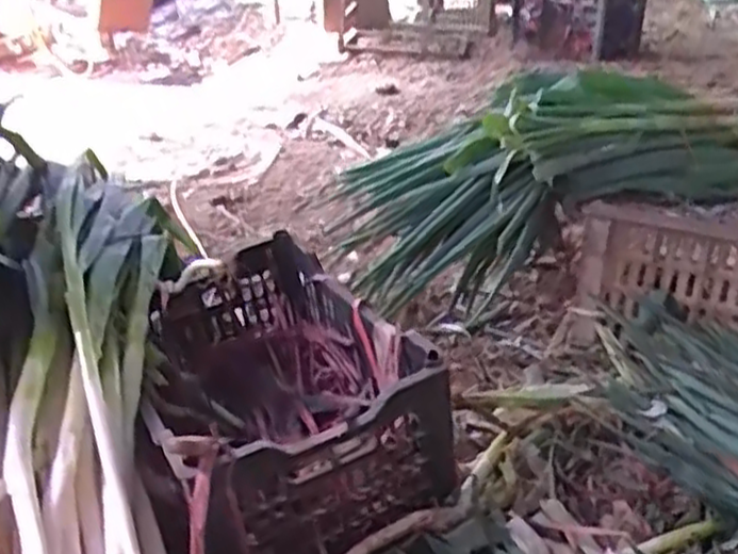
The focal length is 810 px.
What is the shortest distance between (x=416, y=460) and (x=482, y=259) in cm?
54.2

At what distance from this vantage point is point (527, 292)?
1677 millimetres

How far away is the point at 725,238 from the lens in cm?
126.9

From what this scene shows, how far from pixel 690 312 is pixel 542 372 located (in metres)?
0.264

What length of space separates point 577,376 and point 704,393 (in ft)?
0.734

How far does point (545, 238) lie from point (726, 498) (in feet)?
2.321

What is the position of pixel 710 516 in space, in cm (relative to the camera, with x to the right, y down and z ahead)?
(45.0, 31.5, 104.4)

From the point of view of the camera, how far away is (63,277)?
1.052 metres

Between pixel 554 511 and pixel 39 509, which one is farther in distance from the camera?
pixel 554 511

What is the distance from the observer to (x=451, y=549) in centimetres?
96.3

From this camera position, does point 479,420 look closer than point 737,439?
No

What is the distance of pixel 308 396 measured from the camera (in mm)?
1179

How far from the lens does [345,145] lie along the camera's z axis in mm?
2328

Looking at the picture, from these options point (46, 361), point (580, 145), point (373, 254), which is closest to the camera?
point (46, 361)

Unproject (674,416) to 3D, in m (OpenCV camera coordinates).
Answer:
(0.426, 0.194, 1.107)

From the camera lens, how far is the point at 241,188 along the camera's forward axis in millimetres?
2162

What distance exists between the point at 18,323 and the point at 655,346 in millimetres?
947

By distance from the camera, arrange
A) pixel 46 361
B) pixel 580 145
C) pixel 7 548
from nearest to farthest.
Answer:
pixel 7 548 → pixel 46 361 → pixel 580 145

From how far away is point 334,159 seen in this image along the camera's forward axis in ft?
7.523

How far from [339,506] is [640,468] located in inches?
16.13

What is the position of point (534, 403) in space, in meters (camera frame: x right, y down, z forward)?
(0.237, 0.181, 1.147)

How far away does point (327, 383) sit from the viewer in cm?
117.6
